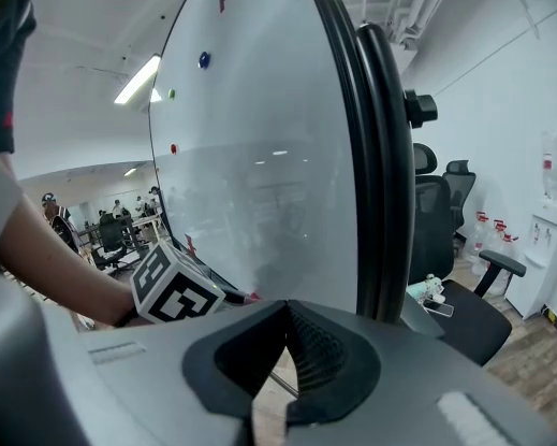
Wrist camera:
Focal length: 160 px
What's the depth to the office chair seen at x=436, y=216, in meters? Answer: The office chair seen at x=436, y=216 lies at roughly 0.653 meters from the camera.
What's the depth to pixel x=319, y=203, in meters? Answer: Pixel x=319, y=203 lies at roughly 0.150 meters from the camera.
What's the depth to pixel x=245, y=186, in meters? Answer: Pixel x=245, y=186 lies at roughly 0.229 meters from the camera.
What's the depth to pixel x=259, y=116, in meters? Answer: Pixel x=259, y=116 lies at roughly 0.168 meters from the camera.
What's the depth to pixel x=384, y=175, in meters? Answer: Pixel x=384, y=175 lies at roughly 0.091 meters from the camera.
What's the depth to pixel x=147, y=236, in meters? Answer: Pixel x=147, y=236 lies at roughly 4.344 meters from the camera.
